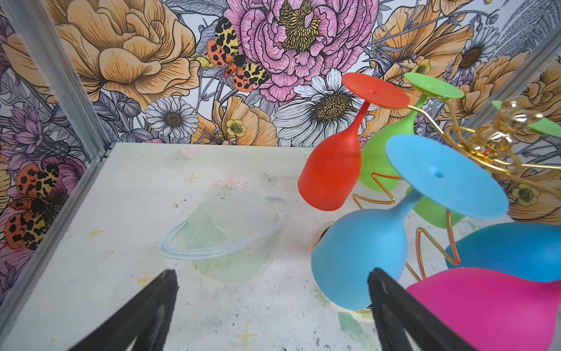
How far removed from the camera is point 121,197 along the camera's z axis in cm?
41.9

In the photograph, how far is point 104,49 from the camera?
0.405 m

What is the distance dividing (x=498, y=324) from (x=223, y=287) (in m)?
0.329

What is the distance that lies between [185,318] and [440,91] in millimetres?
470

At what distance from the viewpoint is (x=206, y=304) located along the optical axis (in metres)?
0.319

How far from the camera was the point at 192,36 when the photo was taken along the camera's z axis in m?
0.417

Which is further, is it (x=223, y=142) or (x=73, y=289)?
(x=223, y=142)

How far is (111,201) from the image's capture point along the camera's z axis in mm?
408

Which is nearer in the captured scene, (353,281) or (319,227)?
(353,281)

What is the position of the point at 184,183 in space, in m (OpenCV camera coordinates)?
(-0.212, 0.032, 0.468)

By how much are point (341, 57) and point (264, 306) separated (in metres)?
0.538

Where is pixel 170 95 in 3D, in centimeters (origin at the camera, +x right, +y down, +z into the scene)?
(-25.5, -17.0, 49.0)

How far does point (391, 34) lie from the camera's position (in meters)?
0.477

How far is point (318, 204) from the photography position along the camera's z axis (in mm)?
300

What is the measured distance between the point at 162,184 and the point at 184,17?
33.2 centimetres

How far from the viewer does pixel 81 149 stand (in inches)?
18.97

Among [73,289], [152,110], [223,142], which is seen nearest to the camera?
[73,289]
